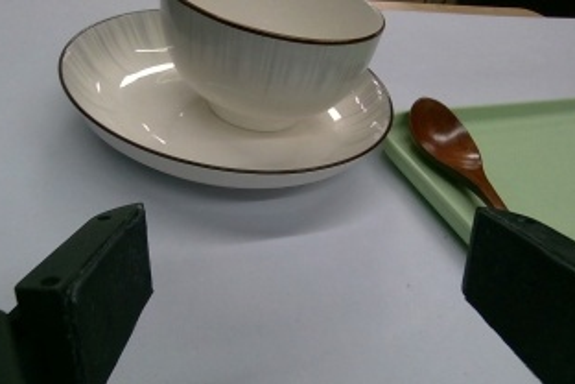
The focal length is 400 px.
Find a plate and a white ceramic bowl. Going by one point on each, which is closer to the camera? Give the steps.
Plate: pixel (153, 120), depth ≈ 22.7 cm
White ceramic bowl: pixel (271, 58), depth ≈ 16.9 cm
Depths: 16.9 < 22.7
Closer to the camera: white ceramic bowl
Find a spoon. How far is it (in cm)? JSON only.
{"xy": [439, 133], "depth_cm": 25.3}
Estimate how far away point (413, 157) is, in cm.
24.7
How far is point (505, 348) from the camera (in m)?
0.166
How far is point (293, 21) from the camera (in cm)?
24.9
